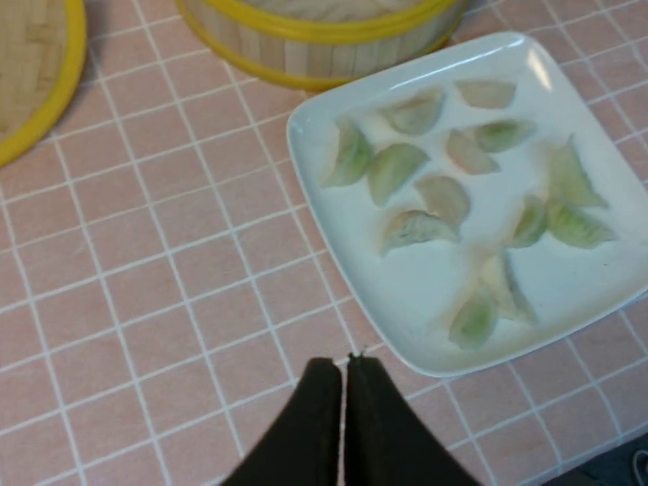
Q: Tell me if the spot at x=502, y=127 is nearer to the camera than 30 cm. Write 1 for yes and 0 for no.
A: 0
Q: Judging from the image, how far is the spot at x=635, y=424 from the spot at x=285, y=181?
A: 29.6 cm
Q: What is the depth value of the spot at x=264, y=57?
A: 46.7 cm
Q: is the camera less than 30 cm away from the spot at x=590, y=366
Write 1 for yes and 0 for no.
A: 0
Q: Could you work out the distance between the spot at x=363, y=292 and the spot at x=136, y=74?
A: 25.0 cm
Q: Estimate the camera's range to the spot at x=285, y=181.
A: 45.8 cm
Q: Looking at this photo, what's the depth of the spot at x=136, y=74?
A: 48.3 cm
